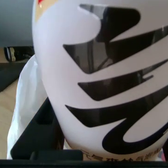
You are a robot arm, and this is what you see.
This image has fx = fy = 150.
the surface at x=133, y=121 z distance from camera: 0.06 m
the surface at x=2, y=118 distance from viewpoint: 0.34 m
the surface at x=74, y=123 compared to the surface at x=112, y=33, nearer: the surface at x=112, y=33
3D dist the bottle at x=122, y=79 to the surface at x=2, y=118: 0.35 m
